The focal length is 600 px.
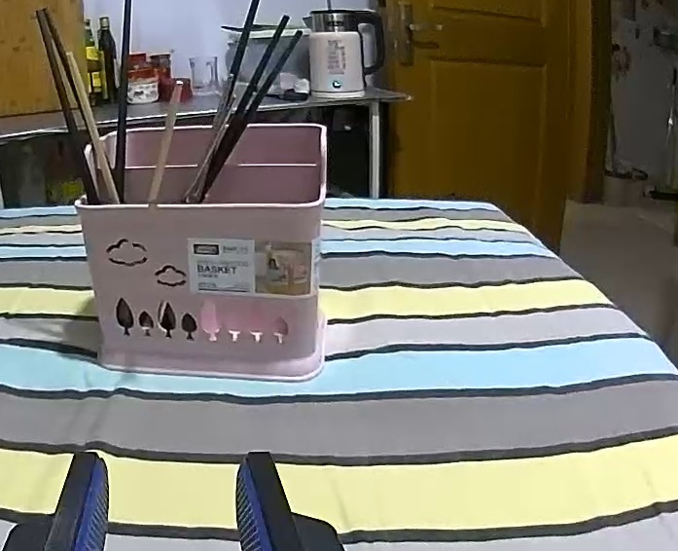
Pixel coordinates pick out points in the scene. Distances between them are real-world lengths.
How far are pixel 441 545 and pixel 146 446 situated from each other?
0.16 m

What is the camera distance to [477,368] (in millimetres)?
370

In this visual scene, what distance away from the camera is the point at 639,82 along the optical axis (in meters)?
3.44

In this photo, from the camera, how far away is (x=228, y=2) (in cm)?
172.7

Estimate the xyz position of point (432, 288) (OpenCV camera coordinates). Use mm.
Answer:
(75, 10, 478)

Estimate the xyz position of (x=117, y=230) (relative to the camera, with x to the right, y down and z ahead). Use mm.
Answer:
(-126, -27, 326)

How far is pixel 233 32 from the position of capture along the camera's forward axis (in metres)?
1.67

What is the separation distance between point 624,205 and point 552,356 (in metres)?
3.48

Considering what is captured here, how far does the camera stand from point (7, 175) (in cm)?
141.0

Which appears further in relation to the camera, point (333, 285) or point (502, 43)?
point (502, 43)

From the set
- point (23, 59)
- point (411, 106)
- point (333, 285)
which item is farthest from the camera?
point (411, 106)

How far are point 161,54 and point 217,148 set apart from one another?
1.53 m

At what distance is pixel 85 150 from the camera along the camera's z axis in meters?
0.34

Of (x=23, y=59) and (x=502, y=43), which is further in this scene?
(x=502, y=43)

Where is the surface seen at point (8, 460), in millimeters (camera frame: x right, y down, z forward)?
(-170, 98, 269)

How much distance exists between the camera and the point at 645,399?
1.101 feet

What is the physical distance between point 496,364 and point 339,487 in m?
0.15

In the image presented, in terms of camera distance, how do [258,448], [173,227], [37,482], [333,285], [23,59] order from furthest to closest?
[23,59]
[333,285]
[173,227]
[258,448]
[37,482]

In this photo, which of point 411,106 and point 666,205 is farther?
point 666,205

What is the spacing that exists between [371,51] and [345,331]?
51.31 inches

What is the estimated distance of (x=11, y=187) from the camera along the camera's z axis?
1430mm

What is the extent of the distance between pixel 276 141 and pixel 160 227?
0.371 ft

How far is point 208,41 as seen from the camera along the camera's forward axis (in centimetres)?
174.1
